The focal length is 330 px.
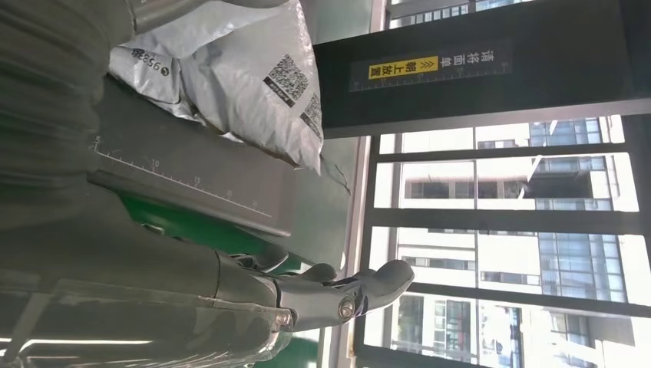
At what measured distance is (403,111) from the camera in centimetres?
34.0

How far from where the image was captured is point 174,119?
0.797ft

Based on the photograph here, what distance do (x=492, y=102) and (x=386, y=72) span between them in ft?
0.373

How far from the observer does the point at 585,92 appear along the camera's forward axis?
0.277m

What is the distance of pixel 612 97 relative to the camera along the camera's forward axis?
269 millimetres

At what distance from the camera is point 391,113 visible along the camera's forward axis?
13.61 inches

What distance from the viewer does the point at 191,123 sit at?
25.7cm

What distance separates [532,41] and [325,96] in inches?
8.25

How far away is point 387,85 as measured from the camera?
13.97 inches

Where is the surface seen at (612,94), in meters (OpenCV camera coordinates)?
(0.237, -0.077, 0.269)

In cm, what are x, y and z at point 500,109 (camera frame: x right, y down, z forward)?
(16.1, -7.3, 30.2)

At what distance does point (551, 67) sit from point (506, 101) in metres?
0.046

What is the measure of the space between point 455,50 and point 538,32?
0.072 metres

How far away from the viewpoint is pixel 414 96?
339 millimetres

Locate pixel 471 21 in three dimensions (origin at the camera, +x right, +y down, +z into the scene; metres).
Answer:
(0.149, -0.169, 0.332)

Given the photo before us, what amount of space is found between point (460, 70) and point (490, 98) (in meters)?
0.042

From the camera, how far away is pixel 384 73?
36.0 cm
